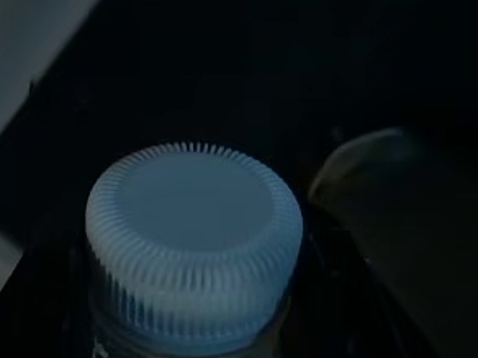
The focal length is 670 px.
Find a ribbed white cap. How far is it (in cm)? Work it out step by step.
Location: (193, 224)
Edge pixels: (92, 250), (298, 250)
Apparent size = 298 - 92 = 206 px
Actual size ~ 2.5 cm
Distance from the camera = focal length * actual size / apparent size = 670 * 2.5 / 206 = 8.1 cm
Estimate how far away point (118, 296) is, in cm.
7.8
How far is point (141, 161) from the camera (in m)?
0.10
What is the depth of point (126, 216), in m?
0.08
